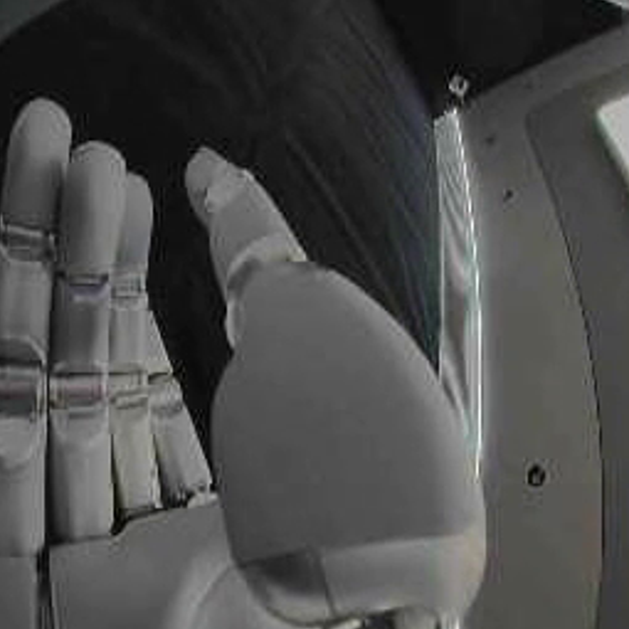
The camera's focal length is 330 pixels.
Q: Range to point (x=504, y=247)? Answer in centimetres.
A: ~218.8 cm.
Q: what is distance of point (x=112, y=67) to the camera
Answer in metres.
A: ~0.293 m.
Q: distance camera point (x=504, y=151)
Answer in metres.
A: ~2.474 m.
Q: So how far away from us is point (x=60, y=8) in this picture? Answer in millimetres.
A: ~223 mm.
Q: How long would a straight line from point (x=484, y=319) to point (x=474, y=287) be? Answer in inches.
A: ~9.5 in.
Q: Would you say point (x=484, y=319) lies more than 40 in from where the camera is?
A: Yep.
